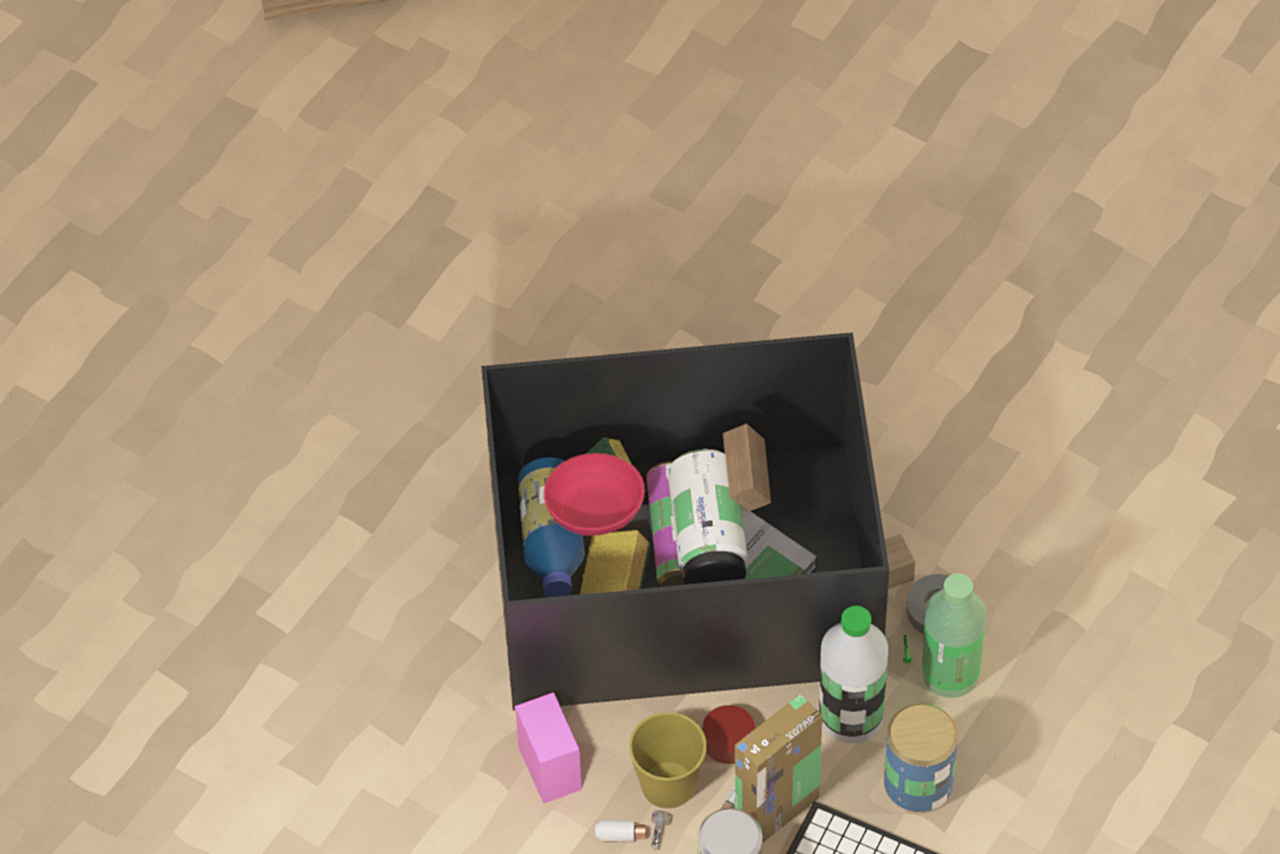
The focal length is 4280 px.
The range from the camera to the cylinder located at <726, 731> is 14.9 feet.
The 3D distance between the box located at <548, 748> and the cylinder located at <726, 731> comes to 0.7 feet.
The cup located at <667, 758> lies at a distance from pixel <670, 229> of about 2.3 feet.
